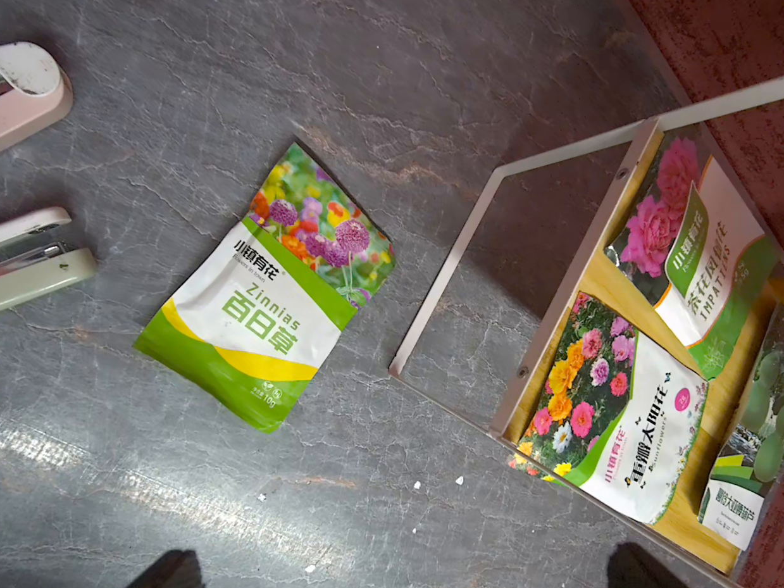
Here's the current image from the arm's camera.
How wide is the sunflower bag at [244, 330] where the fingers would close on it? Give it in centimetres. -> Approx. 11.0 centimetres
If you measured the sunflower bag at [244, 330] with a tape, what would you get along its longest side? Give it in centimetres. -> Approx. 17.3 centimetres
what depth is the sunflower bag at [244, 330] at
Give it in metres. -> Approx. 0.317 metres
